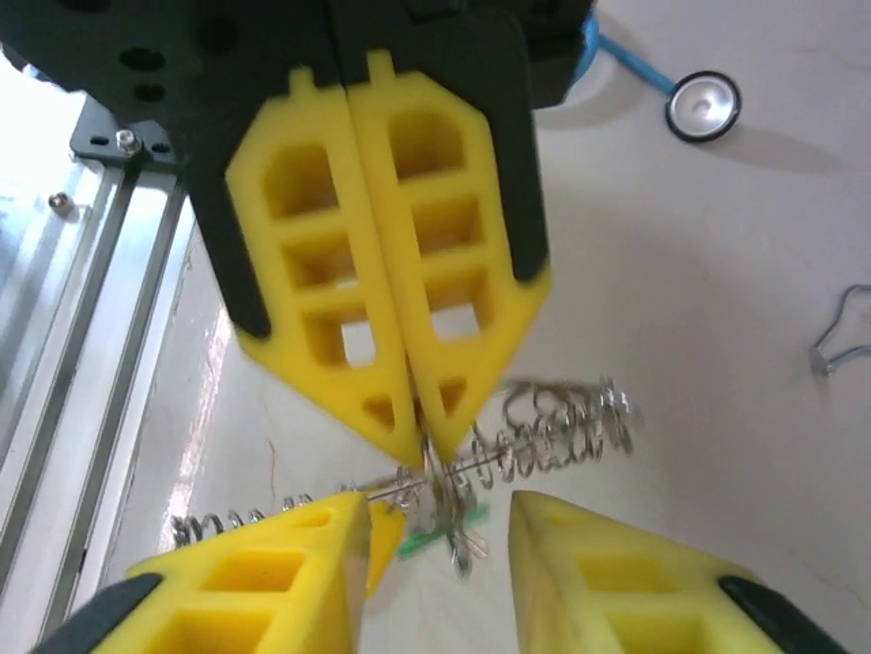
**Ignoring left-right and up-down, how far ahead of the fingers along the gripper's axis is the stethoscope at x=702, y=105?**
30.9 cm.

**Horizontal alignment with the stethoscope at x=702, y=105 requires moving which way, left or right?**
Right.

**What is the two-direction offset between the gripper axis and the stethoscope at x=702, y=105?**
Right by 17.3 cm / up by 4.6 cm.

